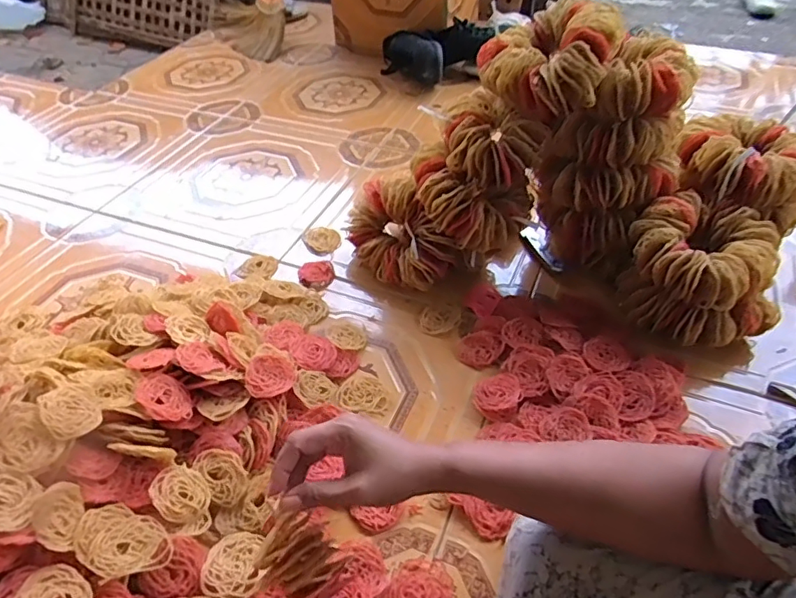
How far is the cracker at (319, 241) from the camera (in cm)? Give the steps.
Edge pixels: (302, 239), (341, 239)
Actual size ≈ 6.6 cm
Size in the image = 341 − 302 = 39 px
Focal length ≈ 550 px
Distance = focal length × actual size ÷ size in the image = 550 × 6.6 ÷ 39 = 93.1 cm
